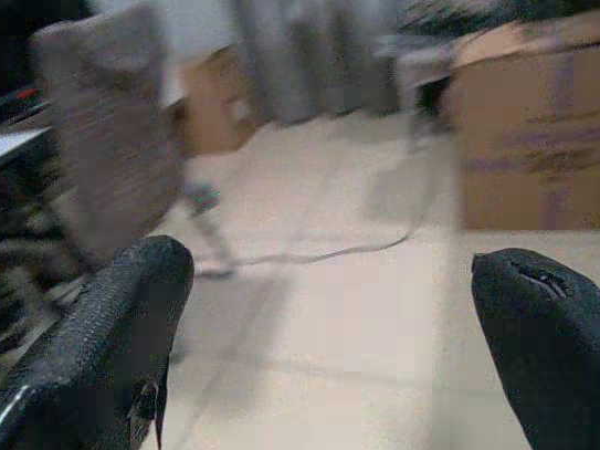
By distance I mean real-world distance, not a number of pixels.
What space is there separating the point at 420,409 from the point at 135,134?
0.825 meters

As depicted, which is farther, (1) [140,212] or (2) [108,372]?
(1) [140,212]

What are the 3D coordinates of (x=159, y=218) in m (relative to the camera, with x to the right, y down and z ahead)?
(-0.330, -0.015, 1.073)

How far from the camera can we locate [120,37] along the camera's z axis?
89.3 cm

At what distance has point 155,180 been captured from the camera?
1.035 meters

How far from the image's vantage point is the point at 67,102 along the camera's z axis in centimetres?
84.1

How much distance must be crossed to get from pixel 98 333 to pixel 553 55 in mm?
1144

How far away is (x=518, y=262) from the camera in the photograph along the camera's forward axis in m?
0.086

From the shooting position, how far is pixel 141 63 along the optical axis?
3.027 feet

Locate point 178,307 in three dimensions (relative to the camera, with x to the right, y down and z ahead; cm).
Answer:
(-2.4, 1.6, 9.0)

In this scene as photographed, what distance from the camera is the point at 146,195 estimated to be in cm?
102.0

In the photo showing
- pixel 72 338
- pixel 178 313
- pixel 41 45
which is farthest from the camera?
pixel 41 45

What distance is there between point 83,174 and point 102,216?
0.095 metres

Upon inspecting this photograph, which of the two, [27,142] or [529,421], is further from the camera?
[27,142]

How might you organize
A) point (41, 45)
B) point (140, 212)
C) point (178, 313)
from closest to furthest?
point (178, 313)
point (41, 45)
point (140, 212)

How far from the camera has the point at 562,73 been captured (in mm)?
992

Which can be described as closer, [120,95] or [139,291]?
[139,291]

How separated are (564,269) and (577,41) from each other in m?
1.194

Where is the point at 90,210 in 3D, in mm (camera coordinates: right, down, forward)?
(-422, -29, 912)

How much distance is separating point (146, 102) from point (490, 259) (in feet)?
3.213

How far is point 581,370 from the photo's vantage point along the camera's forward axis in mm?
67

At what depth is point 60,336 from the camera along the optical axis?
0.063 metres

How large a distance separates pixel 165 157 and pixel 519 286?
103.7 cm
